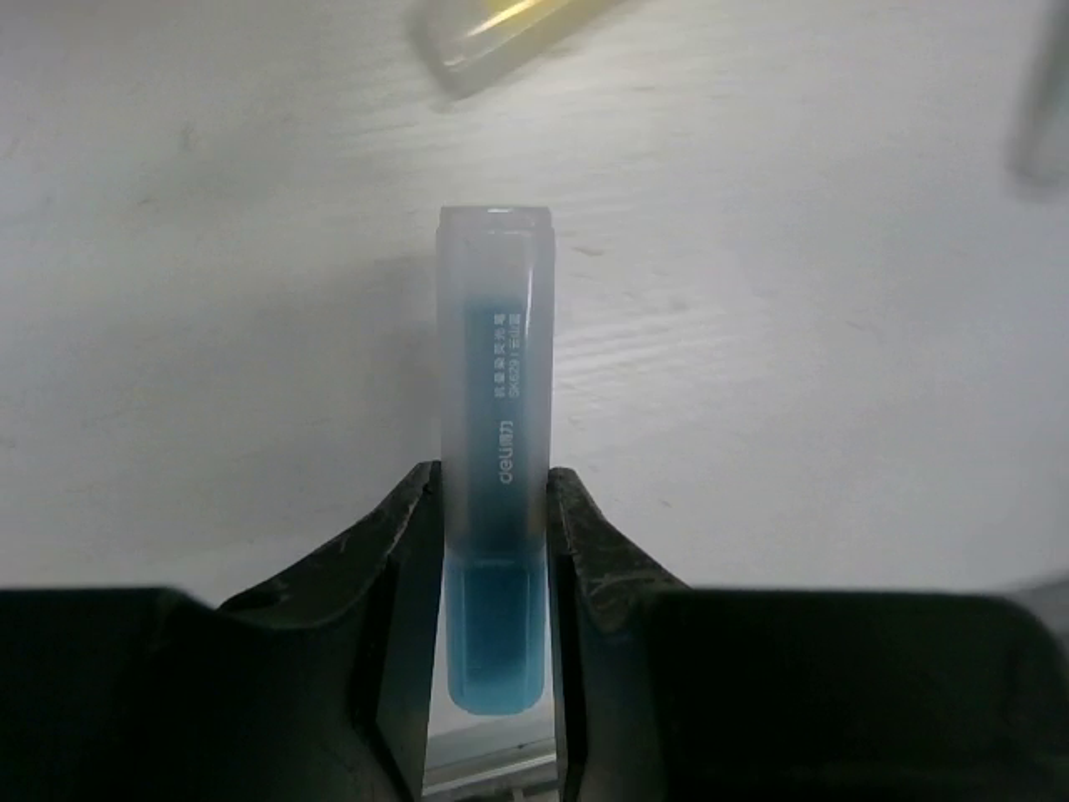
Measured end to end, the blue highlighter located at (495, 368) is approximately 11.2cm.
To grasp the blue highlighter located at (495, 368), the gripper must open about 2.2cm.
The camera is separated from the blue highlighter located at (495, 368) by 13.1cm.
